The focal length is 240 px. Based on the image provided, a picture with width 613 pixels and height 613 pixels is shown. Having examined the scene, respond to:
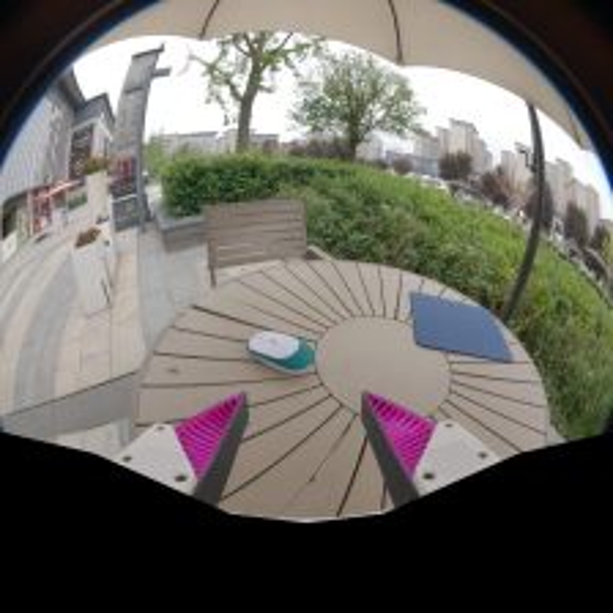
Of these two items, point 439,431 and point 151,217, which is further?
point 151,217

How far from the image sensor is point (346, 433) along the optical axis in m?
0.257

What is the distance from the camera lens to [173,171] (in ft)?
7.745

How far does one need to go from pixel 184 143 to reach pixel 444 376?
536.0 cm

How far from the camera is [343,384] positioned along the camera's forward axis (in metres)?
0.323

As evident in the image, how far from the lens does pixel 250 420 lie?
26.3 centimetres

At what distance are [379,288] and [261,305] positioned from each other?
286 mm

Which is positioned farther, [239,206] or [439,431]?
[239,206]

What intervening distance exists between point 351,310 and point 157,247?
10.464 ft

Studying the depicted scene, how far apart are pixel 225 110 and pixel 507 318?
5.584 metres

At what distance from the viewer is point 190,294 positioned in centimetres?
184.8

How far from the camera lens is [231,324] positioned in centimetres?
41.7

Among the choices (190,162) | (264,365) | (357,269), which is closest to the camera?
(264,365)

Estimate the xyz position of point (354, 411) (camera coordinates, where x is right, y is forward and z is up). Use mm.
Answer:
(62, 286, -138)

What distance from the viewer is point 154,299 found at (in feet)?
5.699

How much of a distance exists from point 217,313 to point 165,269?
7.334 ft

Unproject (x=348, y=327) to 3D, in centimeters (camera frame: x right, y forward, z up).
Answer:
(7.7, 43.3, -3.9)

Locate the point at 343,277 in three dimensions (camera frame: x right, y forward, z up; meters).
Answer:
(0.092, 0.600, 0.071)

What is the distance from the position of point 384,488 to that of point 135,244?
3.938 m

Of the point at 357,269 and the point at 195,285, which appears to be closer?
the point at 357,269

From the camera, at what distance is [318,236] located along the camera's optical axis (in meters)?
2.408

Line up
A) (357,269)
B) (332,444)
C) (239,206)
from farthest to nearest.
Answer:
(239,206), (357,269), (332,444)

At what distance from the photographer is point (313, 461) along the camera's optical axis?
22.4 centimetres
